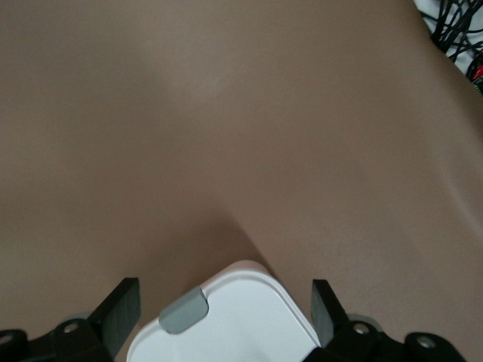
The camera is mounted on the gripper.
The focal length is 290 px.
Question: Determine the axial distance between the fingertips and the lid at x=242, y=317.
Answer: Approximately 19.0 centimeters.

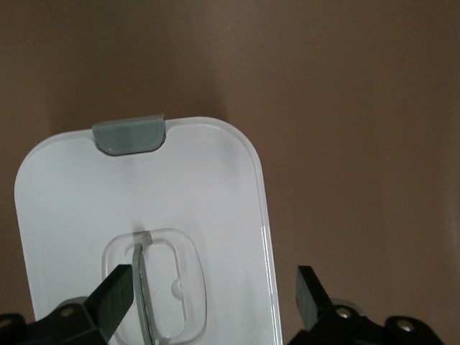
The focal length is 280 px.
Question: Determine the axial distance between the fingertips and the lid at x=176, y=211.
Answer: Approximately 10.3 centimeters.

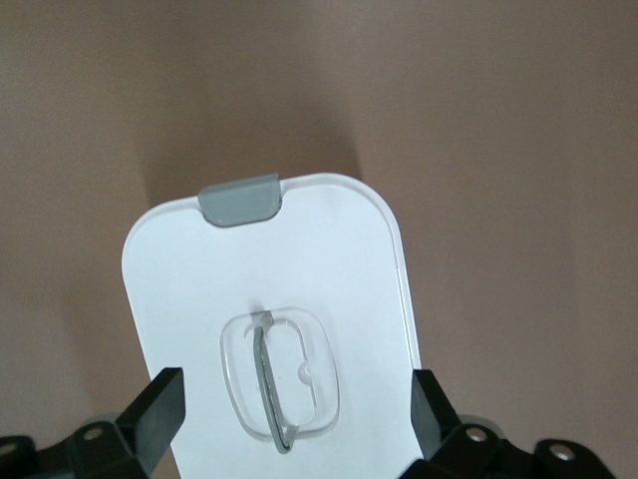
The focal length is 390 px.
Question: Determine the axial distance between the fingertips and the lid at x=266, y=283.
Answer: Approximately 15.4 centimeters.

